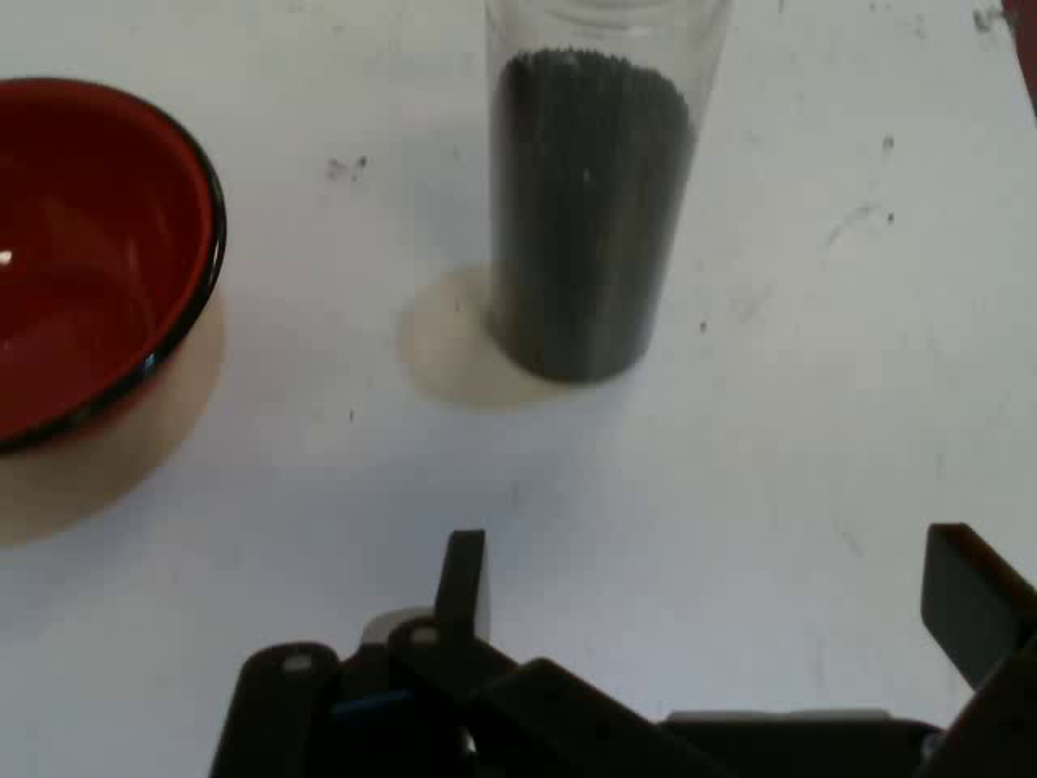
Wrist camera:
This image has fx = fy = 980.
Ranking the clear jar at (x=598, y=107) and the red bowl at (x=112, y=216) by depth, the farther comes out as the red bowl.
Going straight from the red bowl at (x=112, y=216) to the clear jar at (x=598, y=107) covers 0.22 m.
